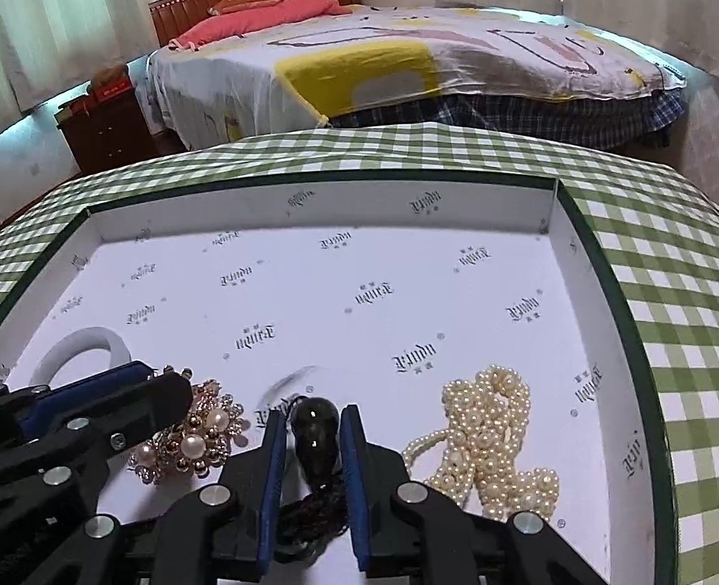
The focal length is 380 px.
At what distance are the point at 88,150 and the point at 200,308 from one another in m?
2.060

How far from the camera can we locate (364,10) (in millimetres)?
1828

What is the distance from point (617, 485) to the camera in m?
0.096

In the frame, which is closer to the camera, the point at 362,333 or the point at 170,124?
the point at 362,333

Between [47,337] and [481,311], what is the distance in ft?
0.831

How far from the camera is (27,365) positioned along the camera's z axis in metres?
0.165

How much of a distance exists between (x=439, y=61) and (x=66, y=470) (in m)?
0.548

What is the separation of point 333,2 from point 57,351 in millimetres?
2244

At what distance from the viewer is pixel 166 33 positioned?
5.377 ft

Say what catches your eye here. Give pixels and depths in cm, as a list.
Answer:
- dark bead pendant (317, 430): 11.2 cm
- bed (417, 63): 42.9 cm

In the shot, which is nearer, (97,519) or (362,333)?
(97,519)

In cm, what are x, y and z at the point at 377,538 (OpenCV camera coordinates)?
(0.5, 4.8, 6.4)

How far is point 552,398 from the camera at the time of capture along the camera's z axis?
0.131m

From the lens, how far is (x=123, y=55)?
1.555 meters

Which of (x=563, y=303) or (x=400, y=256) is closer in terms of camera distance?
(x=563, y=303)

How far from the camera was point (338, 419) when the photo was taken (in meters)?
0.117

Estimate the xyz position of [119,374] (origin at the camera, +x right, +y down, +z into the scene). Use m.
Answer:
(-0.089, 0.030, 0.120)

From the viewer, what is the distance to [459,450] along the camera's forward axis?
0.374ft
